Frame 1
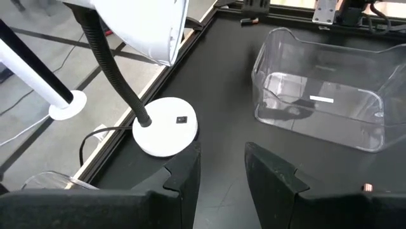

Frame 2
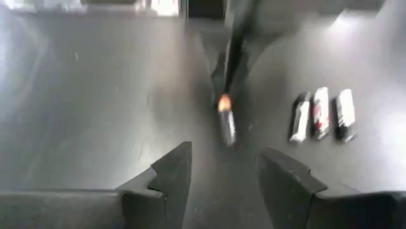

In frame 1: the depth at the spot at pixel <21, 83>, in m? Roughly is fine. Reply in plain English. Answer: Depth: 2.2 m.
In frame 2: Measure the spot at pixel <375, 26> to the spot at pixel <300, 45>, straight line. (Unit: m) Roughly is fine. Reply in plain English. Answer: That's roughly 0.1 m.
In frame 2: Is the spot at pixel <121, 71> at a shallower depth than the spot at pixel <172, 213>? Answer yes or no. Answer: no
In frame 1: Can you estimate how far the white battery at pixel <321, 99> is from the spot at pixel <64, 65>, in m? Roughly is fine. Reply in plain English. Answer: Looks like 2.7 m.
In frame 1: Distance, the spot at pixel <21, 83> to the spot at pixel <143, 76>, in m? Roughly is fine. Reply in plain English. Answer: It comes to 1.4 m.
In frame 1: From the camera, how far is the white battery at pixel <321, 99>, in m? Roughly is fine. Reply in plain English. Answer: 0.4 m, roughly.
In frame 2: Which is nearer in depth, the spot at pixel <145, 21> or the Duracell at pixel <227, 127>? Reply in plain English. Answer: The Duracell at pixel <227, 127> is closer to the camera.
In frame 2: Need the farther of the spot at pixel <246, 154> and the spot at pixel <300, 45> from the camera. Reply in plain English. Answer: The farther one is the spot at pixel <300, 45>.
